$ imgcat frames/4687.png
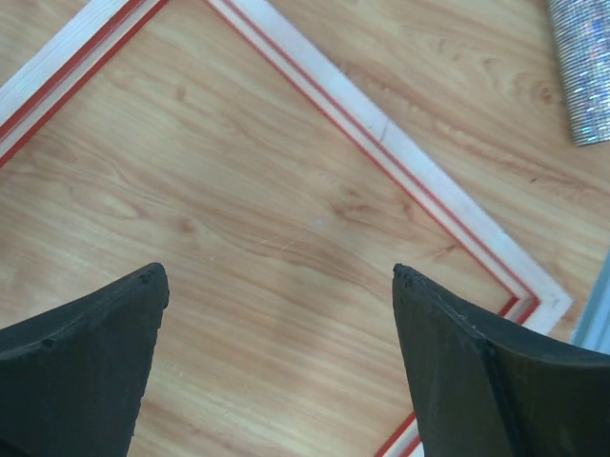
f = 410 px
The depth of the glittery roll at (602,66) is 25 centimeters.
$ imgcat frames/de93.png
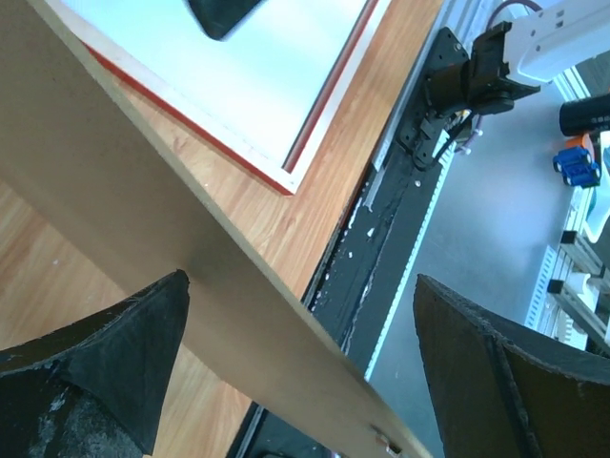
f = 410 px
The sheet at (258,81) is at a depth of 43 centimeters.
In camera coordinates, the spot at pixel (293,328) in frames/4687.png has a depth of 26 centimeters.
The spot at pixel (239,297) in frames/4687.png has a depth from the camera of 26 centimeters.
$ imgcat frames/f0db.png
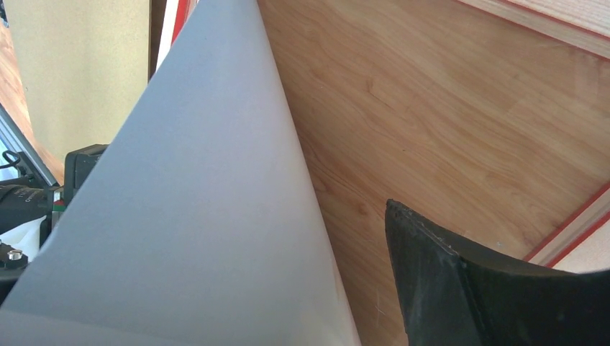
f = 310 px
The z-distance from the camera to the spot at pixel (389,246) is 14 centimeters.
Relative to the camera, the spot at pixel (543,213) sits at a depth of 16 centimeters.
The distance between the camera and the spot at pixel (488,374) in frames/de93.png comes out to 9 centimeters.
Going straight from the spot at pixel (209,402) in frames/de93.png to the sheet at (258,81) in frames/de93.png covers 33 centimeters.
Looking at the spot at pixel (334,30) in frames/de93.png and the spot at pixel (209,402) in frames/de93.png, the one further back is the spot at pixel (334,30) in frames/de93.png.
